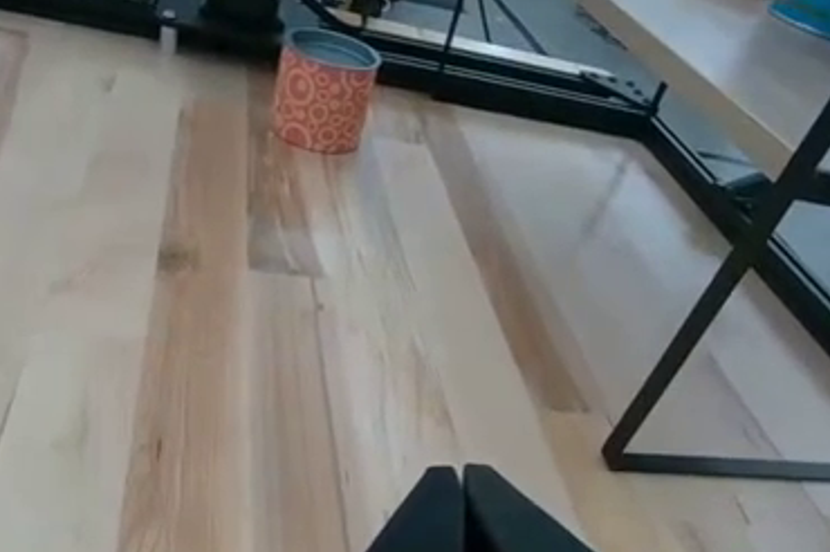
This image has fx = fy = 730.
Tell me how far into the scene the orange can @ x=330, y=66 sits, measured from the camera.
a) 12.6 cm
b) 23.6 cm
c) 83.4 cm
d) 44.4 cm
d
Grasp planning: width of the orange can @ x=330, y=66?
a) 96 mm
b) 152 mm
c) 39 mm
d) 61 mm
d
